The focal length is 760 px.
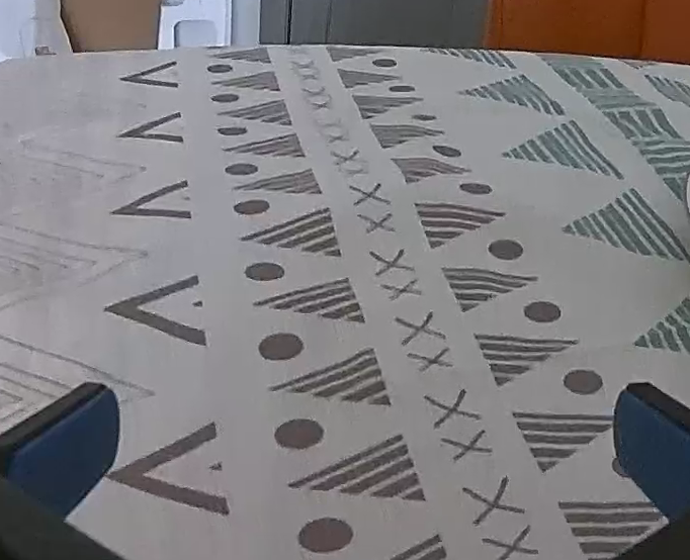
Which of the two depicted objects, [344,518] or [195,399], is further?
[195,399]

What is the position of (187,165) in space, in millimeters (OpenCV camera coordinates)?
(-92, -66, 430)

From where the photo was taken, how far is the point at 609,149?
1.595ft

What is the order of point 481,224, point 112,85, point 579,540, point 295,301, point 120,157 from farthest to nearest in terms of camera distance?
1. point 112,85
2. point 120,157
3. point 481,224
4. point 295,301
5. point 579,540

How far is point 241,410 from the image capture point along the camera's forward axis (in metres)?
0.297

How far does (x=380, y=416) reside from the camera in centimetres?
30.1

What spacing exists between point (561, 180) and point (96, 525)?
0.332 m

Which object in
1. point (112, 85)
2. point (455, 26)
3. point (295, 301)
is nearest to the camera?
point (295, 301)

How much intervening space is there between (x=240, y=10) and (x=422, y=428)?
1.622 metres

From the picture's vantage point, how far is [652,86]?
1.917 feet

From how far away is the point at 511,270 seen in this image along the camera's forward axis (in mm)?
380

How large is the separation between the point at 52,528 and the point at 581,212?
388 mm

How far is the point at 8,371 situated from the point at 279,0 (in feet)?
5.236

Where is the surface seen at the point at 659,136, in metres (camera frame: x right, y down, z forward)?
(0.227, -0.101, 0.504)

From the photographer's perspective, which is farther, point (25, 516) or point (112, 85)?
point (112, 85)

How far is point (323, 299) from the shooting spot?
35.0 centimetres

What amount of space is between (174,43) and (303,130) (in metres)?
1.391

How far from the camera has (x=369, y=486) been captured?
0.274 m

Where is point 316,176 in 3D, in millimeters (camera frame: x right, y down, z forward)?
(-17, -59, 427)

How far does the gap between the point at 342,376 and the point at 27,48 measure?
1.445 metres

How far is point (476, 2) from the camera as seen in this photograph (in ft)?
5.863

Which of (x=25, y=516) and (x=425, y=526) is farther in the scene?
(x=425, y=526)

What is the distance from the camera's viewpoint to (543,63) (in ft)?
1.958
